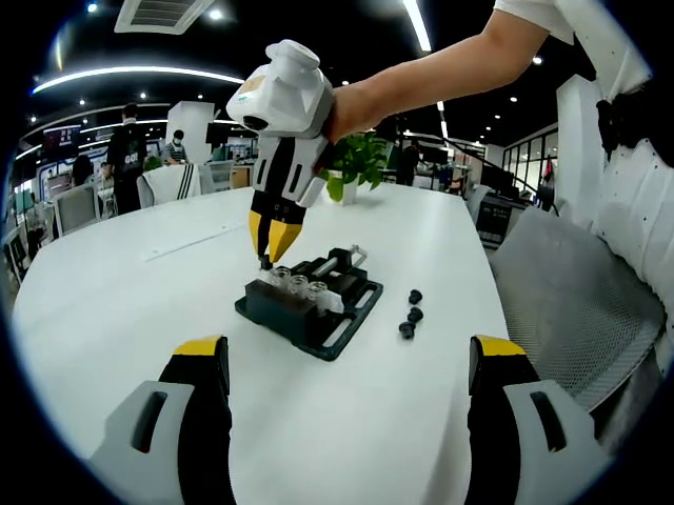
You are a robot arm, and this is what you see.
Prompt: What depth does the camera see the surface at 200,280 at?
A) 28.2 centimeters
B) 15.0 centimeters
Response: A)

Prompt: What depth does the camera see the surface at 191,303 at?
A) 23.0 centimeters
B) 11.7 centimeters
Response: A)

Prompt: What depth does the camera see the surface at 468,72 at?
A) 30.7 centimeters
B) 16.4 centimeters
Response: B)

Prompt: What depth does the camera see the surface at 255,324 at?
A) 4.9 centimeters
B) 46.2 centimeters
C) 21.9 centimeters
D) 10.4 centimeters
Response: C)

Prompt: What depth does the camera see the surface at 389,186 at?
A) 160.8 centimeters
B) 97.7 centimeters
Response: A)

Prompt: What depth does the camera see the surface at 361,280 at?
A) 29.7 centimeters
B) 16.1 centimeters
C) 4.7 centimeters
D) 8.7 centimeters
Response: A)

